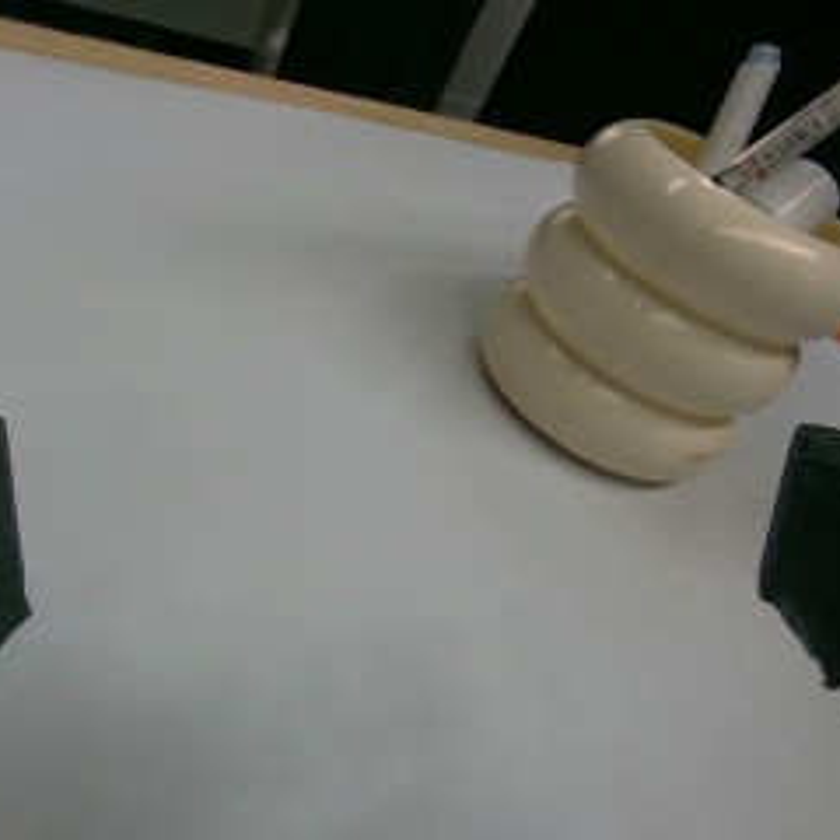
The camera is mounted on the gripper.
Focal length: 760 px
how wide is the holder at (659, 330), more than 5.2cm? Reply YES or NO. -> YES
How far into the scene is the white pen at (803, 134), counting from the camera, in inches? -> 9.8in
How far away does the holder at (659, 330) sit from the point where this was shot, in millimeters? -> 236mm
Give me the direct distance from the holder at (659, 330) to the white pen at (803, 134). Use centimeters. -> 8.6cm
